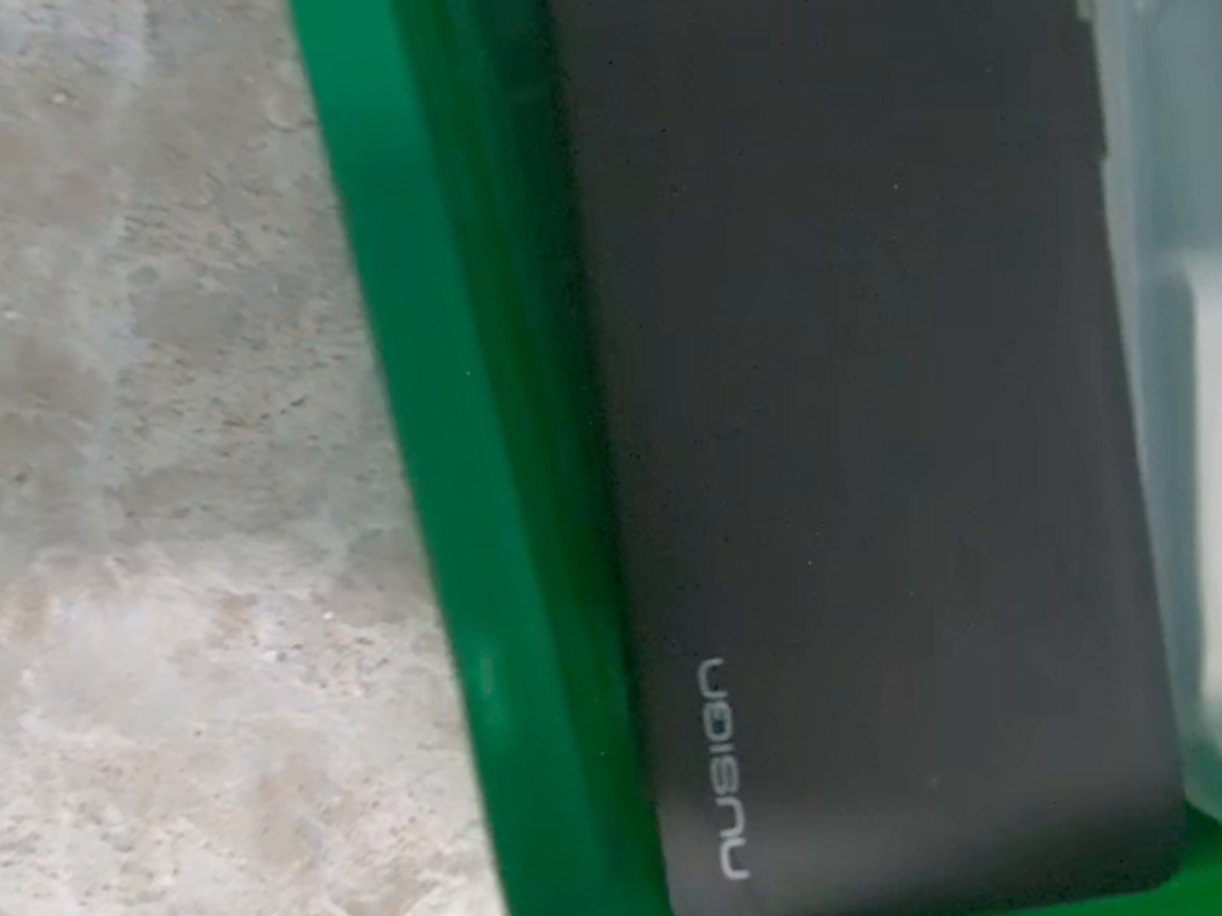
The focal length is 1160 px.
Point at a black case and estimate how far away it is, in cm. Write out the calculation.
Location: (832, 109)
Edge pixels: (577, 198), (1100, 130)
Span in pixels = √((1100 − 577)² + (198 − 130)²) = 527 px
Real span ≈ 6.9 cm
Distance from the camera = focal length × real span ÷ span in pixels = 1160 × 6.9 ÷ 527 = 15.2 cm
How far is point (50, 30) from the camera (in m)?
0.188
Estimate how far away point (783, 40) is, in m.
0.154
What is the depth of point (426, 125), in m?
0.123
